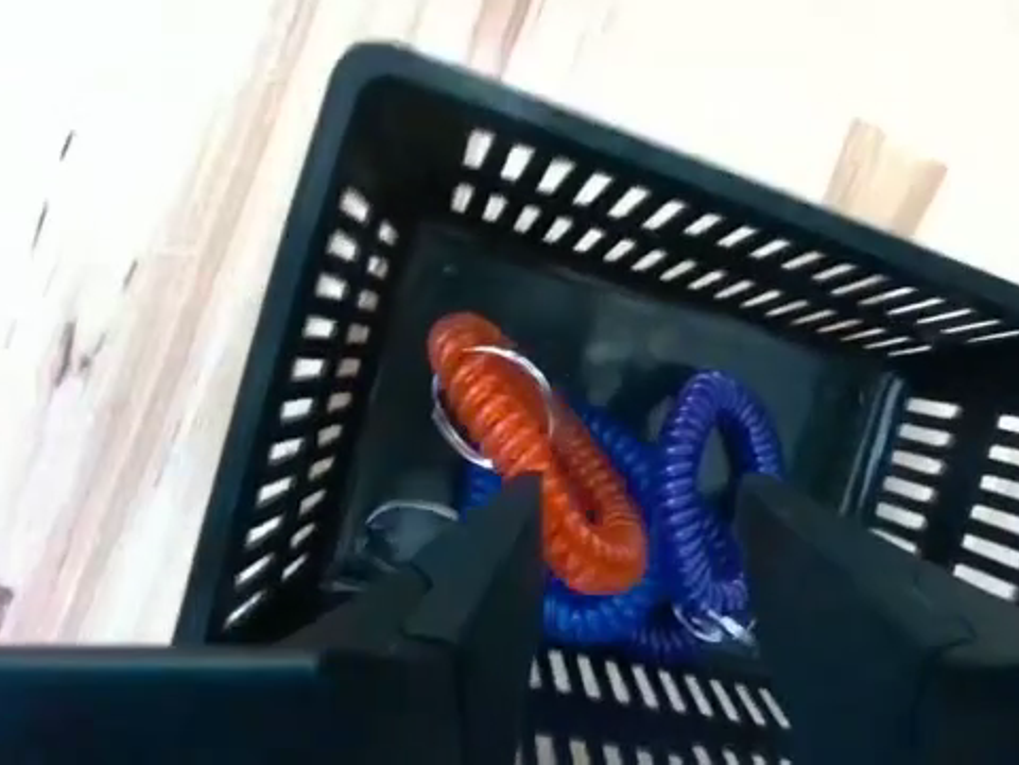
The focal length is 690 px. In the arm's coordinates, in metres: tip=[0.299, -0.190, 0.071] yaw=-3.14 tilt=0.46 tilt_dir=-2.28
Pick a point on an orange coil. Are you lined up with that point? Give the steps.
Orange coil: at (595, 551)
Where the gripper would land: (593, 491)
Error right in the image ≈ -0.003 m
Error up in the image ≈ -0.010 m
Image right, in the arm's axes = (cos(yaw), sin(yaw)) = (cos(-3.14), sin(-3.14)) = (-1.000, -0.002)
Image up, in the arm's axes = (-sin(yaw), cos(yaw)) = (0.002, -1.000)
Move = error right × image right + error up × image up = -0.003 × (-1.000, -0.002) + (-0.010) × (0.002, -1.000) = (0.003, 0.010) m
New position = tip + move = (0.299, -0.190) + (0.003, 0.010) = (0.302, -0.180) m
Length of the move = √(0.003² + 0.010²) = 0.010 m
Lined up (within 0.02 m)? 0.010 < 0.02, so yes
